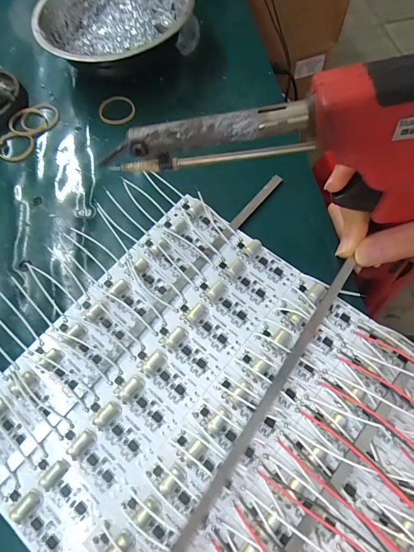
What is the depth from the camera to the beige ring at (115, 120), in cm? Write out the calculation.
Edges: (98, 110), (136, 110)
Actual size across the view ≈ 3.1 cm
Size in pixels = 136 - 98 = 38 px
Focal length ≈ 360 px
Distance = focal length * actual size / size in pixels = 360 * 3.1 / 38 = 29.4 cm
